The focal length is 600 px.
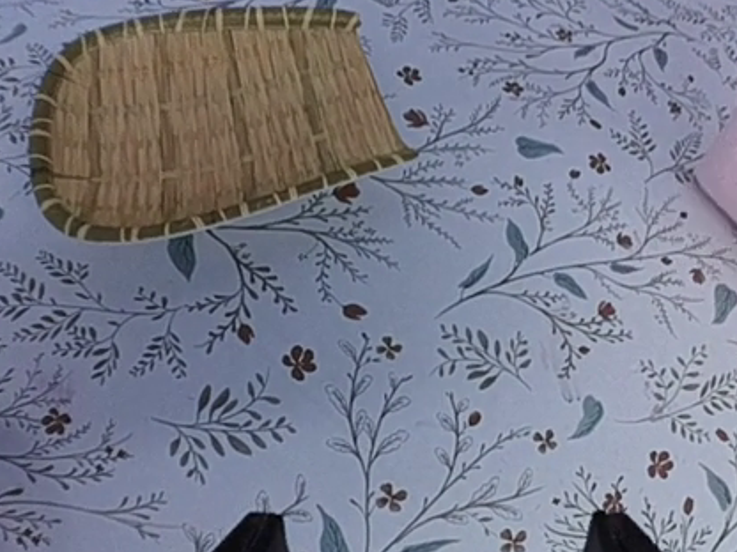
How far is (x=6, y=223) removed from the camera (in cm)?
31.2

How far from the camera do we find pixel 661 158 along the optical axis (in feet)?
1.27

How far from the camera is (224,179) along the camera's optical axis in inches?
12.80

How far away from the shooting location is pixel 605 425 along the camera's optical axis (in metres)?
0.30

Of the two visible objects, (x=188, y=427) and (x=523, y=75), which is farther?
(x=523, y=75)

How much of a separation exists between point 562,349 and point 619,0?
0.35 metres

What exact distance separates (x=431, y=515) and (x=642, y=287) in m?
0.18

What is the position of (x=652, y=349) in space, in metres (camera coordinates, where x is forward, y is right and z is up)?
(0.319, 0.162, -0.044)

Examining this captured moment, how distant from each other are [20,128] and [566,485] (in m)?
0.39

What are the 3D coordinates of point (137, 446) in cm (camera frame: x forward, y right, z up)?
(26.9, -11.1, -8.2)

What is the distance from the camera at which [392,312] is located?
0.32m

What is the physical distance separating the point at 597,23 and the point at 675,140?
5.16 inches

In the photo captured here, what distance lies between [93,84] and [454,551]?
33.3cm

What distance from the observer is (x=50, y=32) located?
1.254 ft

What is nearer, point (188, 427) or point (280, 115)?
point (188, 427)

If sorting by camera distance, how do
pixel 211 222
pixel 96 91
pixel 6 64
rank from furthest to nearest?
1. pixel 6 64
2. pixel 96 91
3. pixel 211 222

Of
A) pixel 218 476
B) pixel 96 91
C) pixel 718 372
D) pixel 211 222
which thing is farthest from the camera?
pixel 96 91

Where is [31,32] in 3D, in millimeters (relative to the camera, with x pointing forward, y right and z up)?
(381, -258, 175)

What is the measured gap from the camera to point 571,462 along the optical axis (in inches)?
11.24

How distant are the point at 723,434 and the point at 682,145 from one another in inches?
8.58

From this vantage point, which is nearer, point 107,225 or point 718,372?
point 107,225

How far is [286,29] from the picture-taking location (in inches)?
14.29

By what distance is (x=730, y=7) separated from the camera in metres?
0.51
